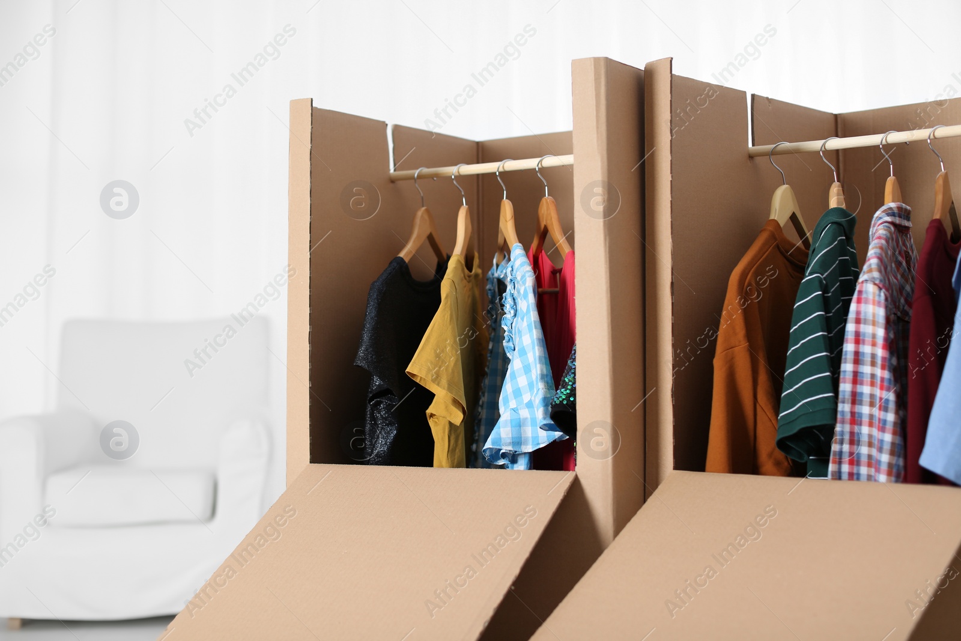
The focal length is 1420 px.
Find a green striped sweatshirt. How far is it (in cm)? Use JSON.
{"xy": [818, 339], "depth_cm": 266.7}
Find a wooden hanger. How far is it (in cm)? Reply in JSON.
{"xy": [463, 226], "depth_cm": 316.2}
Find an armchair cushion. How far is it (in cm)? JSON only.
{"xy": [129, 496], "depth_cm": 424.0}
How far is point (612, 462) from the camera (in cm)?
263.9
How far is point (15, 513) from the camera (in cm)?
420.1
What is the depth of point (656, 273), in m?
2.724
